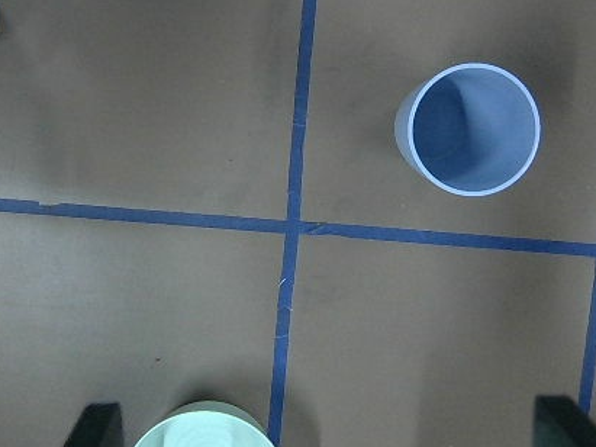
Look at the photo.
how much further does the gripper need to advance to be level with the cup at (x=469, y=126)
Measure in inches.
13.4 inches.
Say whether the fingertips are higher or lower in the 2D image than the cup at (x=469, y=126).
Lower.
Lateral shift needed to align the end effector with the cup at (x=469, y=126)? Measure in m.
Right 0.129 meters.
